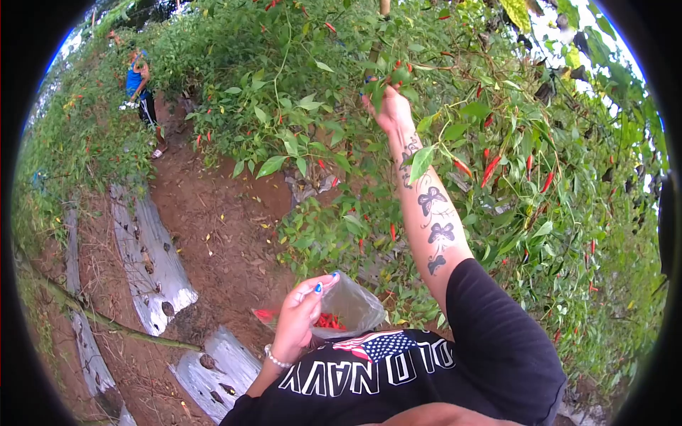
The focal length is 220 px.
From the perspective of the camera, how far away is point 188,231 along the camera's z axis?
146.3cm

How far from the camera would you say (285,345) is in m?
0.278

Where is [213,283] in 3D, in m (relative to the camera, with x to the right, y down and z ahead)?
(-0.910, 0.409, 1.269)

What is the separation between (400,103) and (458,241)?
25.3 centimetres

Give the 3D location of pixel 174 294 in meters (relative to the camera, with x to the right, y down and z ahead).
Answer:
(-1.123, 0.464, 1.056)

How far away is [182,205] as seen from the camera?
162.2 centimetres

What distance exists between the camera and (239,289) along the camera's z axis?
1.333 m

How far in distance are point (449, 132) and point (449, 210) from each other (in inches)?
4.83

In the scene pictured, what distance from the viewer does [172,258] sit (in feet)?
3.968

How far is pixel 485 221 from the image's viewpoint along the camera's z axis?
1.448 feet

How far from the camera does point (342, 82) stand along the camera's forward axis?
2.332 feet

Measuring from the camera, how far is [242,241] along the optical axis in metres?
1.548

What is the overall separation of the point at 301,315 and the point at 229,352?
107.8 cm

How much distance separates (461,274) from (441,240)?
0.065 m

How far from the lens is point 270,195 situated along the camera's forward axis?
5.608 ft

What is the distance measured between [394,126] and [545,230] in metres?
0.301

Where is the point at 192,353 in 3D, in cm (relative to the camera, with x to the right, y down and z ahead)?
(-91.5, 77.5, 89.2)

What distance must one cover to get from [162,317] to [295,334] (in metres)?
1.384
